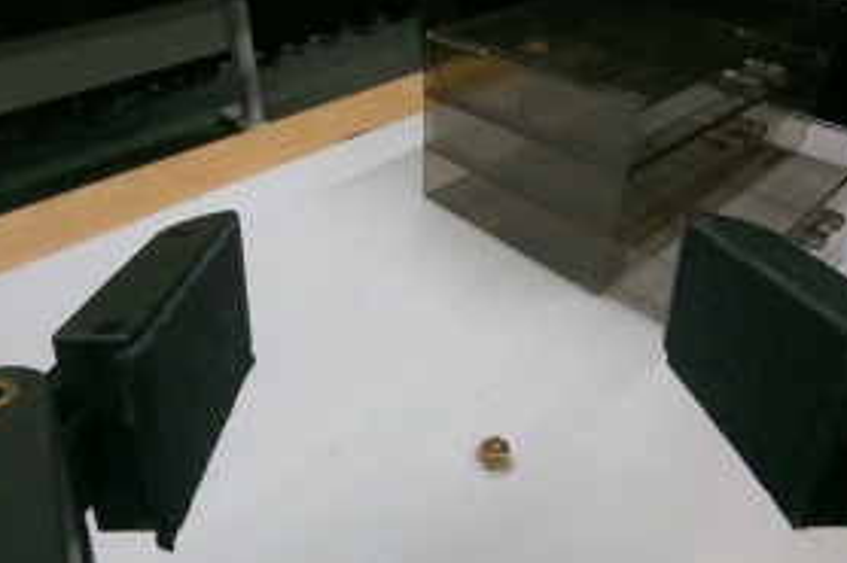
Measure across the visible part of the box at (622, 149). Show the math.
Physical size ≈ 25.5 cm
Opposite edges: (433, 197), (814, 102)
Size in the image = √((814 - 433)² + (197 - 102)²) = 393 px
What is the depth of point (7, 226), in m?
0.419
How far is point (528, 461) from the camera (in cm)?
25.9
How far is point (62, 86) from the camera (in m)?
1.566
